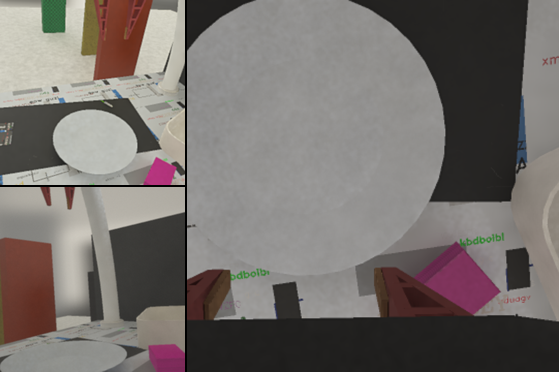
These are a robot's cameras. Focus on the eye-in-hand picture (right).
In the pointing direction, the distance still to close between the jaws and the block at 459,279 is 29.4 cm.
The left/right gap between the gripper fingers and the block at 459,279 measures 12.1 cm to the right.
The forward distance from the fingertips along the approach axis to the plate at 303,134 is 31.0 cm.
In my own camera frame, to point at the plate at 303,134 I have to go up.
